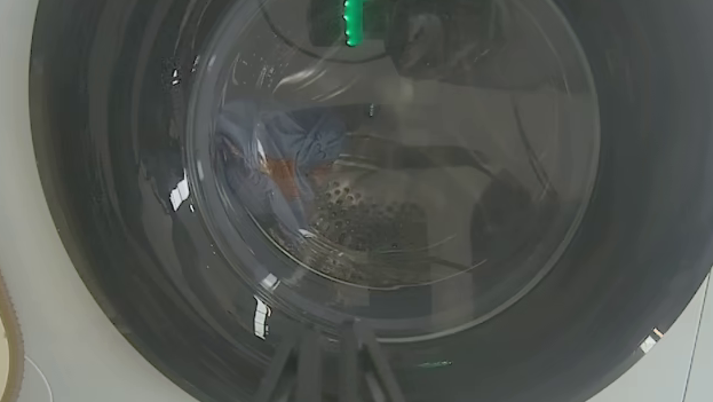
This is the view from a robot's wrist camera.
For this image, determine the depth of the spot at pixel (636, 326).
40.2cm.
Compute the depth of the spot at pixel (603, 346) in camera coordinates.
41.3cm.
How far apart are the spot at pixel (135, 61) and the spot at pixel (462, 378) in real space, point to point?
34.1cm.
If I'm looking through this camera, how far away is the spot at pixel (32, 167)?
43.9cm.
